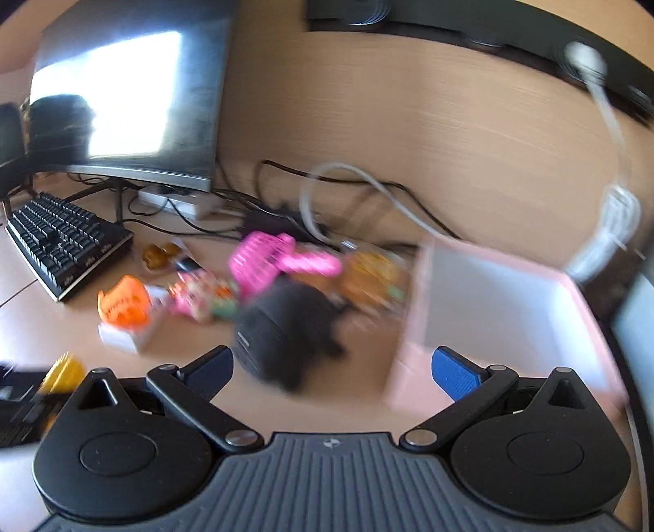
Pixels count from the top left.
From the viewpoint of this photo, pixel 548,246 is 33.4 cm away.
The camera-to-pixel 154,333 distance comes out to 24.6 cm.
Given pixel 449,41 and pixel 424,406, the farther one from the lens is pixel 449,41.
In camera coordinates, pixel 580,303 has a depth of 24.6 cm.
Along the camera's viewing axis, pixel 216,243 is 39.4 cm out.
